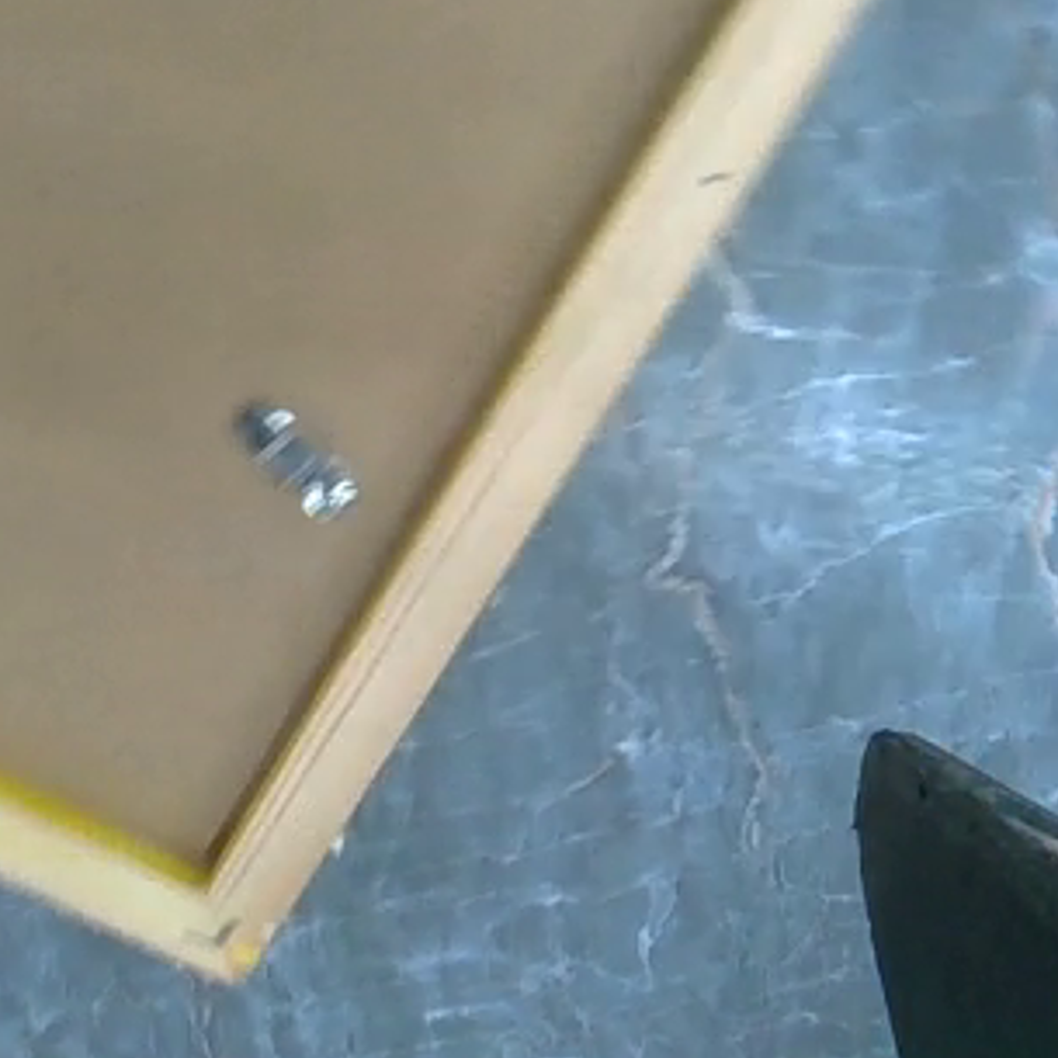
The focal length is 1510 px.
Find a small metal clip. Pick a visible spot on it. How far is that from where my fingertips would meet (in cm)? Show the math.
Where the fingertips would meet: at (417, 769), depth ≈ 14.9 cm
Small metal clip: at (306, 470), depth ≈ 25.2 cm
Ahead = object depth − fingertip depth = 25.2 − 14.9 = 10.3 cm
Right of the fingertips ≈ -2.0 cm
Down from the fingertips ≈ -3.7 cm
Distance = √(ahead² + right² + down²) = √(10.3² + (-2.0)² + (-3.7)²) = 11.1 cm
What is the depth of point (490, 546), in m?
0.249
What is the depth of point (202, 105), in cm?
23.1
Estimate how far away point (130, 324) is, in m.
0.243
